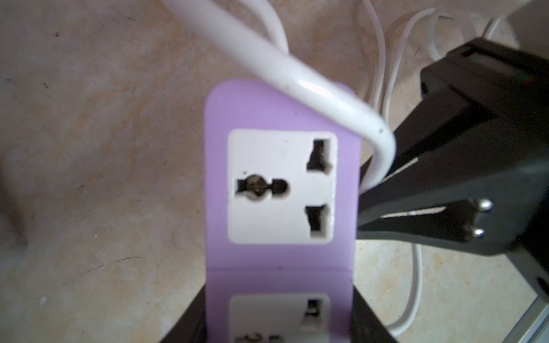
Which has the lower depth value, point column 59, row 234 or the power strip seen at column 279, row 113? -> The power strip seen at column 279, row 113
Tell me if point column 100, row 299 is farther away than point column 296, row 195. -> Yes
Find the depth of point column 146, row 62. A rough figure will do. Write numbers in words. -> Eight inches
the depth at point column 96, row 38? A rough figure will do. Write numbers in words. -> Eight inches
